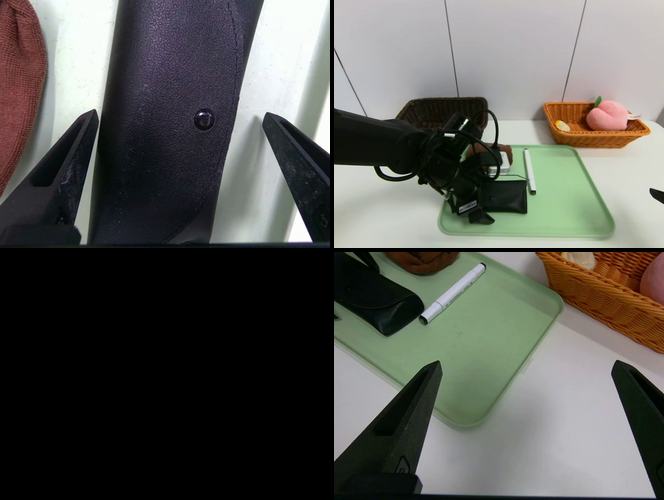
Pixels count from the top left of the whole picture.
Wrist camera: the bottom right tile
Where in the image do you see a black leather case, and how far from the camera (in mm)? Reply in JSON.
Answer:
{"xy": [365, 299], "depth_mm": 310}

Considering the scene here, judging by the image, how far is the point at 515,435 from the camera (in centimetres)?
27.2

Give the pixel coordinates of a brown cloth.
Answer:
[422, 260]

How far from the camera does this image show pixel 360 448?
0.225 ft

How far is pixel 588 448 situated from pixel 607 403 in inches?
2.73

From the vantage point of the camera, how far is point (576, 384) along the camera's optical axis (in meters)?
0.309

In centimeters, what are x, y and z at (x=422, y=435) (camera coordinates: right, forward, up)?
(-3.2, 9.4, -2.5)

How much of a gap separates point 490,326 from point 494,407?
12.9 centimetres

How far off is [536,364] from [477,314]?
4.75 inches

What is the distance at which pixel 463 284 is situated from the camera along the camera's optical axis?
0.356 metres

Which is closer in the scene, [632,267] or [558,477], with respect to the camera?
[558,477]

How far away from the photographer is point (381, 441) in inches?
2.79

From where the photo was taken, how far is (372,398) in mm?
282

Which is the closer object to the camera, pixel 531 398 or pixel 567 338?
pixel 531 398

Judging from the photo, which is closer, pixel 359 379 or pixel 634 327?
pixel 359 379

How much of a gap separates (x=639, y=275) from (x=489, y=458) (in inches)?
15.99

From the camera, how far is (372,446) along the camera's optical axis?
69mm

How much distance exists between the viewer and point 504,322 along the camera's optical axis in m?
0.346

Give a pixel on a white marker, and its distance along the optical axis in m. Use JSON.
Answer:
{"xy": [452, 293], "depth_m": 0.345}

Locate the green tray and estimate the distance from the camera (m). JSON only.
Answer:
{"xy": [478, 356], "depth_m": 0.317}

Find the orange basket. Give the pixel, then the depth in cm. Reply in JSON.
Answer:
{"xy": [614, 310], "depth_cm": 31.9}

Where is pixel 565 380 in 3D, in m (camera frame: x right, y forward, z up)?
(0.093, 0.310, -0.007)
